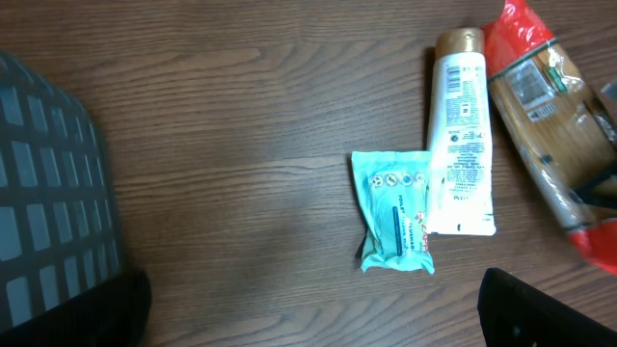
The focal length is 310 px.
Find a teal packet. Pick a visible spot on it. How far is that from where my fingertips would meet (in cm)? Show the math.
Where the fingertips would meet: at (307, 285), depth ~ 9.5 cm
Teal packet: at (390, 173), depth ~ 32.4 cm
Ahead = object depth - fingertip depth = 32.4 - 9.5 = 22.9 cm
Right of the fingertips ~ 8.4 cm
Down from the fingertips ~ -3.5 cm
Distance = sqrt(ahead**2 + right**2 + down**2) = sqrt(22.9**2 + 8.4**2 + (-3.5)**2) = 24.6 cm
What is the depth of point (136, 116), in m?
0.318
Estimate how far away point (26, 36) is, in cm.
30.8
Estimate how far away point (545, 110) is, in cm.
31.2
